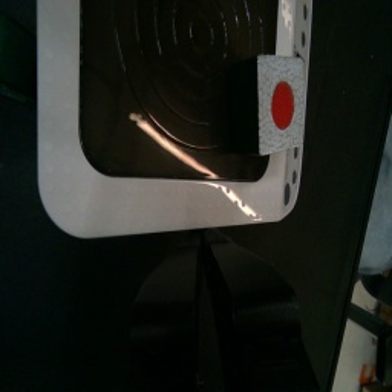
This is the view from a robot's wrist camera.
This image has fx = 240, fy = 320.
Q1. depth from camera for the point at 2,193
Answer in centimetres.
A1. Around 12.5 centimetres.

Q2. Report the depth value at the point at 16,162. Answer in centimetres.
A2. Around 12.7 centimetres.

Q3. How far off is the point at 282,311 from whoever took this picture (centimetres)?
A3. Around 7.1 centimetres.

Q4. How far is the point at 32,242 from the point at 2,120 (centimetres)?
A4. Around 5.1 centimetres.

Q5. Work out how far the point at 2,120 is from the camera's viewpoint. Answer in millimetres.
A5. Around 124 millimetres.

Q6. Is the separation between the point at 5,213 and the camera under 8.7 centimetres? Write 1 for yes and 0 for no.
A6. 0

